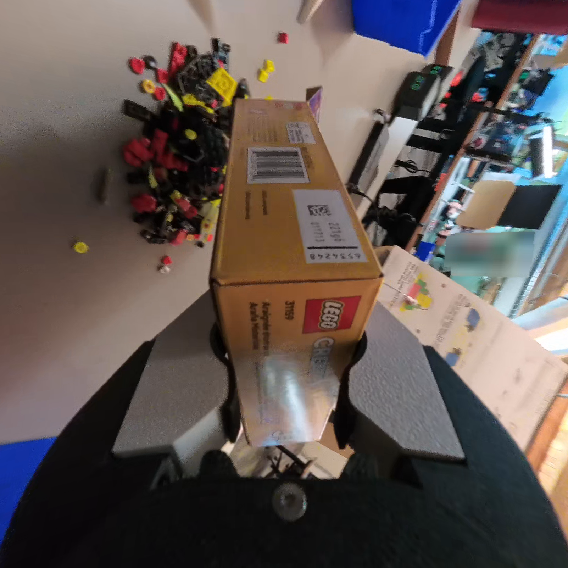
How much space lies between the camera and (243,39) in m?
0.270

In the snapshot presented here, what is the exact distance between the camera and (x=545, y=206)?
1639mm

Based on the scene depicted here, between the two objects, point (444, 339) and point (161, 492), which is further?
point (444, 339)

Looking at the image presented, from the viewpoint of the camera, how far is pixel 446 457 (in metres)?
0.057

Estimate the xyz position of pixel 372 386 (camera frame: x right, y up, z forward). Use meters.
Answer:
(0.024, -0.028, 0.074)

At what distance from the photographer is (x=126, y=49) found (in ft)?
0.661

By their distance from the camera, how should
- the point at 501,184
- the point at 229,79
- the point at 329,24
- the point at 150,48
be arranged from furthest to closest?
the point at 501,184 > the point at 329,24 > the point at 229,79 > the point at 150,48

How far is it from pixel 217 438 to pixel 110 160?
22.4 centimetres

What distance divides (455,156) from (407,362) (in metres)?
2.384

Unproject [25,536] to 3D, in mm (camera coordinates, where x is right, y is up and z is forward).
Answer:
(-44, -43, 47)

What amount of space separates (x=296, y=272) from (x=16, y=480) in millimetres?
276

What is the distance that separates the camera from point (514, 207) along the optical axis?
69.27 inches

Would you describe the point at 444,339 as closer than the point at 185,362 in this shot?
No

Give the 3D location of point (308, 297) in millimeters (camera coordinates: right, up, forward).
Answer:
(7, -4, 76)

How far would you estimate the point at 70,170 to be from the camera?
201 mm

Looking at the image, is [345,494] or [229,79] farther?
[229,79]

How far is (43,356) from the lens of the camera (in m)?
0.232

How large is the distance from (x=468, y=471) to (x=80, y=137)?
259 mm

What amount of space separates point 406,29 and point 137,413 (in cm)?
46.5

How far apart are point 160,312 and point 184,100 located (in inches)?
7.92

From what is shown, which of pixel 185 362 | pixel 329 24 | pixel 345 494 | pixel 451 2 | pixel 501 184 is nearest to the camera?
pixel 345 494

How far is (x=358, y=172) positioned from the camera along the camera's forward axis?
580mm

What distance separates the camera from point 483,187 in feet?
6.281
